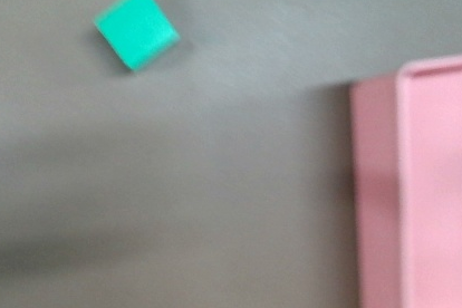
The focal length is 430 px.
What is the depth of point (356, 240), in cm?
44.7
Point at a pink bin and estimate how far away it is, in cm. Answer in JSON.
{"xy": [438, 125], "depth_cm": 42.3}
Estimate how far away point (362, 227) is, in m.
0.43
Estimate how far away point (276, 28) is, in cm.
40.1
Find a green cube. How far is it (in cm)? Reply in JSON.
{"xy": [135, 27], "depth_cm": 34.6}
